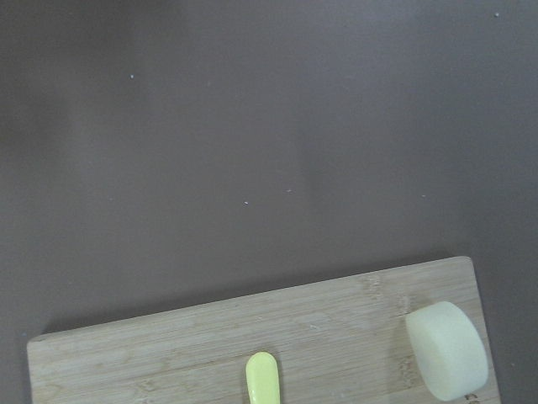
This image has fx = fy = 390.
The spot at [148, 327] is 1.6 cm above the tabletop.
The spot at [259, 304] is 1.7 cm above the tabletop.
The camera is 30.4 cm above the tabletop.
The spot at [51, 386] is 1.7 cm above the tabletop.
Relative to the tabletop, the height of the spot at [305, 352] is 1.7 cm.
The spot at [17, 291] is 0.0 cm above the tabletop.
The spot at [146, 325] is 1.6 cm above the tabletop.
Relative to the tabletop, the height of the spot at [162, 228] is 0.0 cm.
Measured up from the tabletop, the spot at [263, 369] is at 2.3 cm.
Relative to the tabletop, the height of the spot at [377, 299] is 1.6 cm.
